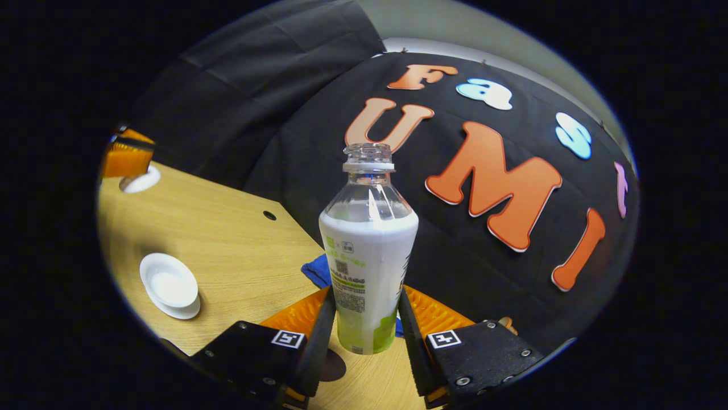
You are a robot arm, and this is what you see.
From the lens, point x=281, y=148 is about 82.1 cm away.
The range from the camera to point x=352, y=191 is 9.6 cm.
Looking at point x=383, y=126 and point x=371, y=180, the camera sits closer to point x=371, y=180.
Along the camera's viewing axis, point x=432, y=233 is 46.6 cm out.
